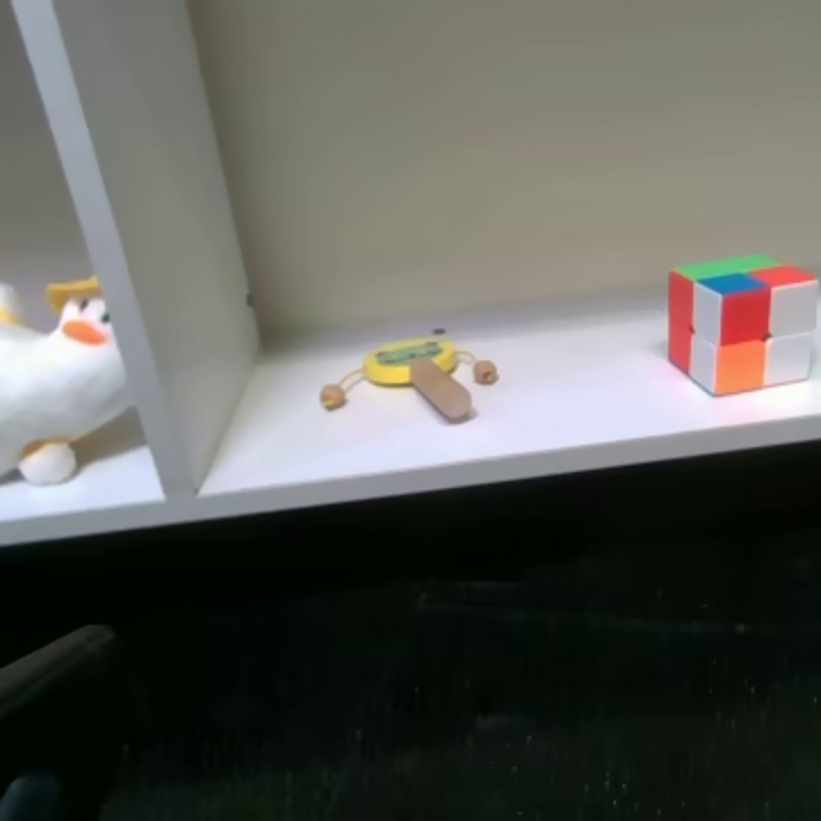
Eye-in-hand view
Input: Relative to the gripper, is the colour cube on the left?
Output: No.
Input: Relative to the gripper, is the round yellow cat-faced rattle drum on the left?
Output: Yes.
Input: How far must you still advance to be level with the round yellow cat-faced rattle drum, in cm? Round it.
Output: 30 centimetres.
